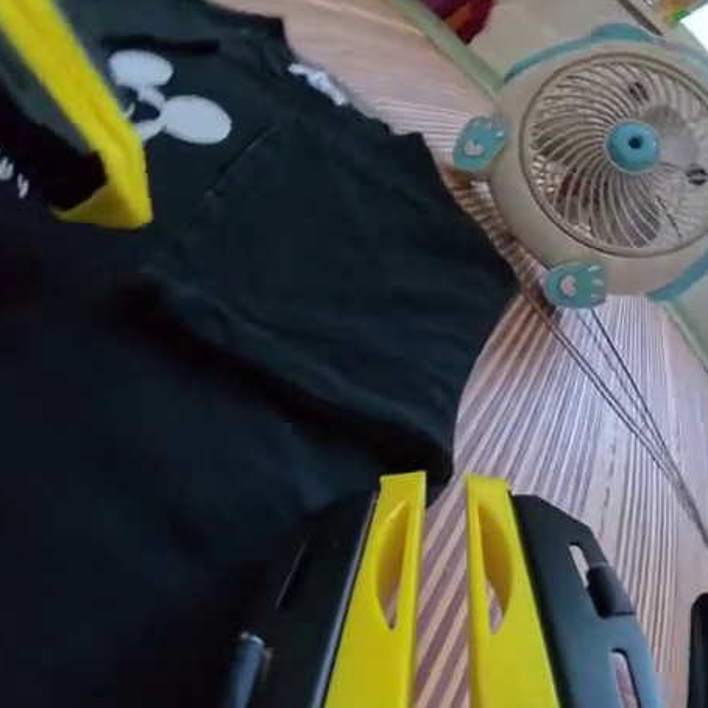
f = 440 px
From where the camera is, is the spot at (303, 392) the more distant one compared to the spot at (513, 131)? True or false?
false
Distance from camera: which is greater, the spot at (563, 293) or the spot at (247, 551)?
the spot at (563, 293)
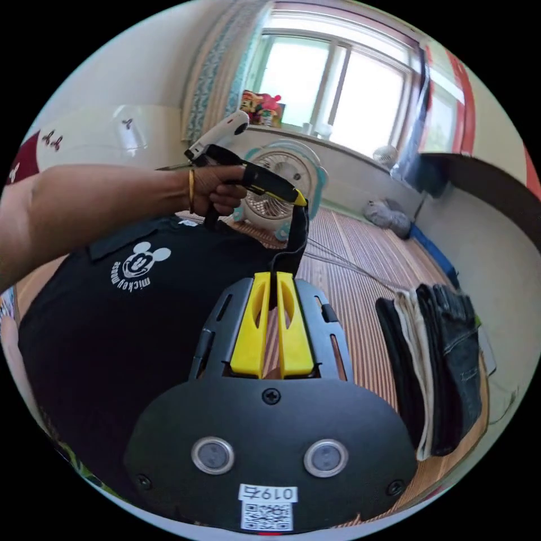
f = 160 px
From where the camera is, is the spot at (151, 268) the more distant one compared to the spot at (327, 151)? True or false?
false
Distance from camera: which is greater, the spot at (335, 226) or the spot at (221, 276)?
the spot at (335, 226)
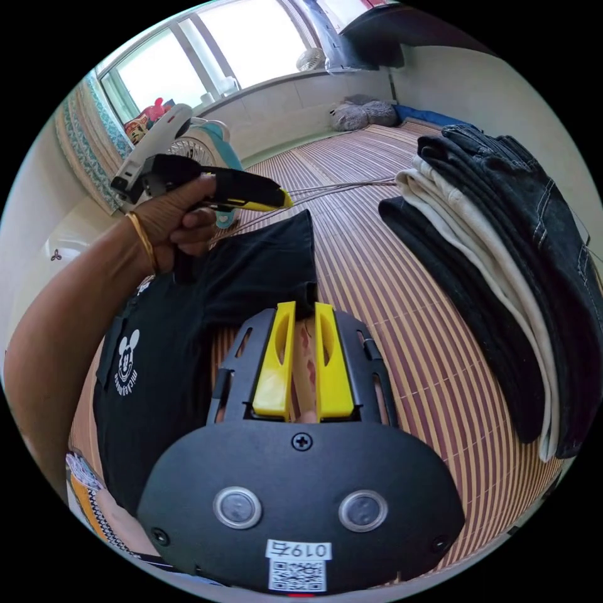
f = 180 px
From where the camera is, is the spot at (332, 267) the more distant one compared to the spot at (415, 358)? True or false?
true
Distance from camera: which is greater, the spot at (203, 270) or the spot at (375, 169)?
the spot at (375, 169)
